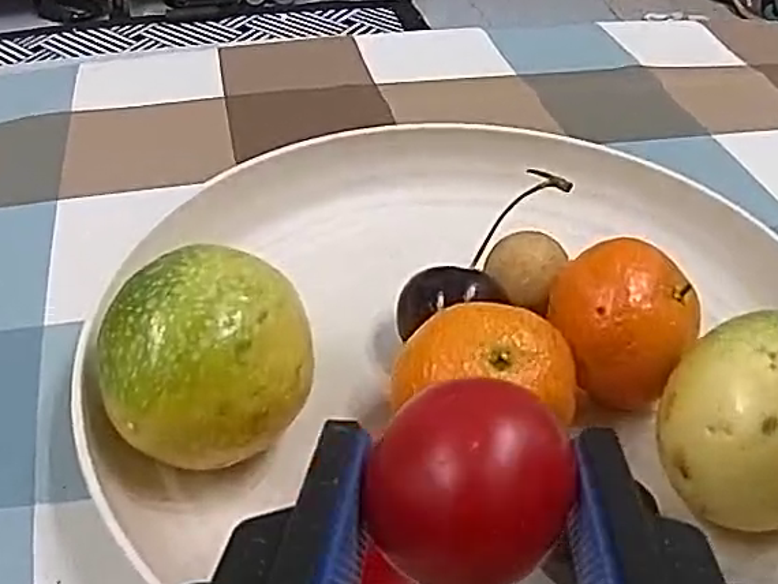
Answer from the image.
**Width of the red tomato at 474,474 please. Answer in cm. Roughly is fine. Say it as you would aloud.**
Three centimetres.

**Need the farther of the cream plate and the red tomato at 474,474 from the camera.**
The cream plate.

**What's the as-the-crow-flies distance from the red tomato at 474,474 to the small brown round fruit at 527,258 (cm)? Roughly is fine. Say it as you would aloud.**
Twelve centimetres.

